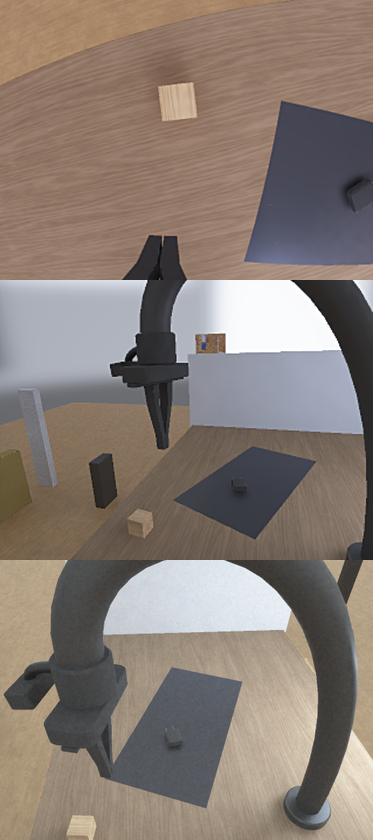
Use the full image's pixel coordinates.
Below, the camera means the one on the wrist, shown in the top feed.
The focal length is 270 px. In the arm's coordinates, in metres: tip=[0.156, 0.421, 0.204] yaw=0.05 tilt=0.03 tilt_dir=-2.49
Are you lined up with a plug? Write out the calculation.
Plug: at (361, 195)
Going straight down, the gripper lands at: (180, 161)
Gap right in the image ≈ 0.256 m
Gap up in the image ≈ -0.042 m
Image right, in the arm's axes = (cos(yaw), sin(yaw)) = (cos(0.05), sin(0.05)) = (0.999, 0.050)
Image up, in the arm's axes = (-sin(yaw), cos(yaw)) = (-0.050, 0.999)
Move = gap right · image right + gap up · image up = 0.256 · (0.999, 0.050) + (-0.042) · (-0.050, 0.999) = (0.258, -0.029) m
New position = tip + move = (0.156, 0.421) + (0.258, -0.029) = (0.414, 0.392) m
Length of the move = √(0.258² + (-0.029)²) = 0.260 m
Lined up (within 0.02 m)? 0.260 ≥ 0.02, so no
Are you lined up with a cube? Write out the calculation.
Cube: at (178, 102)
Going straight down, the gripper lands at: (180, 161)
Gap right in the image ≈ -0.003 m
Gap up in the image ≈ 0.074 m
Image right, in the arm's axes = (cos(yaw), sin(yaw)) = (cos(0.05), sin(0.05)) = (0.999, 0.050)
Image up, in the arm's axes = (-sin(yaw), cos(yaw)) = (-0.050, 0.999)
Move = gap right · image right + gap up · image up = -0.003 · (0.999, 0.050) + 0.074 · (-0.050, 0.999) = (-0.007, 0.074) m
New position = tip + move = (0.156, 0.421) + (-0.007, 0.074) = (0.149, 0.495) m
Length of the move = √((-0.007)² + 0.074²) = 0.074 m
Lined up (within 0.02 m)? 0.074 ≥ 0.02, so no
